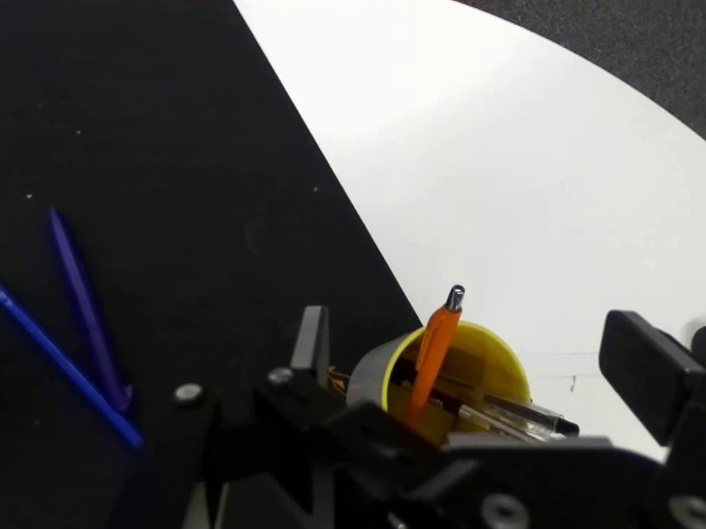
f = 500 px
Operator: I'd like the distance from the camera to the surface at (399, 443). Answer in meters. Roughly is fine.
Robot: 0.09 meters
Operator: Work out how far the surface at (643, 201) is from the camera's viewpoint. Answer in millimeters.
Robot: 438 millimeters
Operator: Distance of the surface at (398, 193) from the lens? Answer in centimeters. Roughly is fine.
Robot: 39 centimeters
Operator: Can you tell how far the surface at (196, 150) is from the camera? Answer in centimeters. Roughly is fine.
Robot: 37 centimeters
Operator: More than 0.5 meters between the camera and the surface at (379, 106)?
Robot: no
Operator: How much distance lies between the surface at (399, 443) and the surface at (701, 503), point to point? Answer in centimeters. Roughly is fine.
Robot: 4 centimeters
